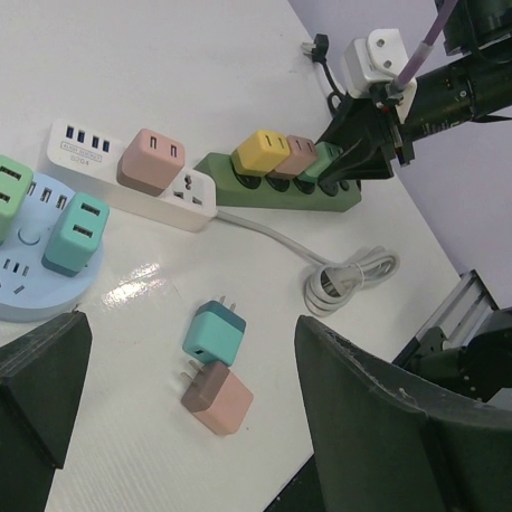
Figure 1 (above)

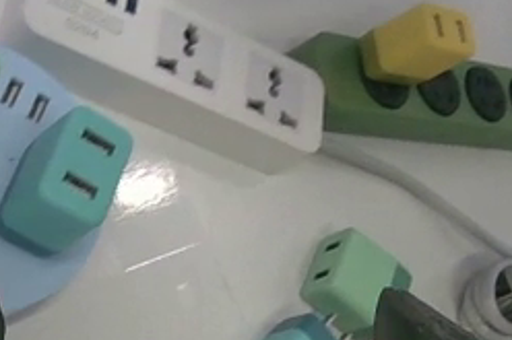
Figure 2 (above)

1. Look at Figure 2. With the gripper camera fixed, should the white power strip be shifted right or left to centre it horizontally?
right
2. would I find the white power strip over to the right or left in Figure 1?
left
